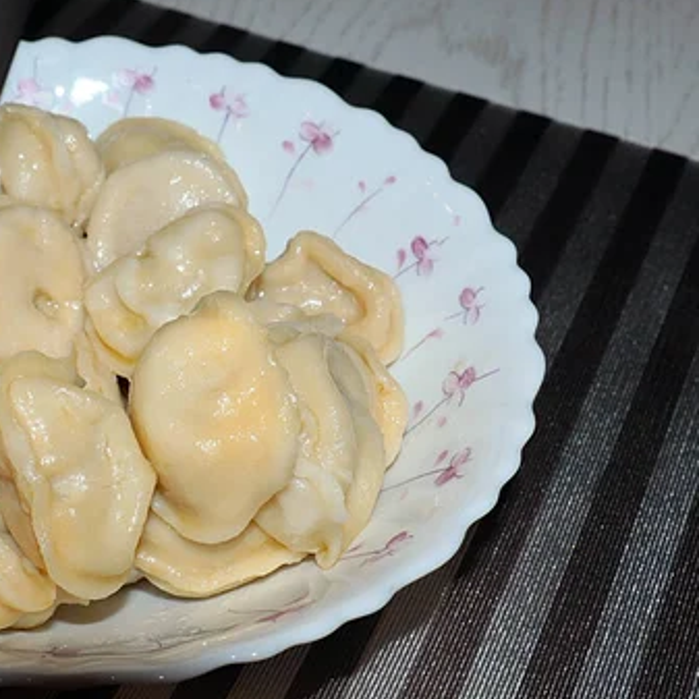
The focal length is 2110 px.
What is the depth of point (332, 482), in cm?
43.1
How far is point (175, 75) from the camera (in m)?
0.551
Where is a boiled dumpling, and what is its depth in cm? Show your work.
Location: (214, 420)
Edge pixels: (210, 295), (216, 542)
Apparent span = √((216 - 210)² + (542 - 295)²) = 247 px
Physical span ≈ 5.0 cm
Depth = focal length × physical span / apparent span = 2110 × 5.0 / 247 = 42.7 cm
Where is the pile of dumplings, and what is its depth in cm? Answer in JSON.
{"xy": [50, 378], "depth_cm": 43.3}
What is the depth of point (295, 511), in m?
0.430
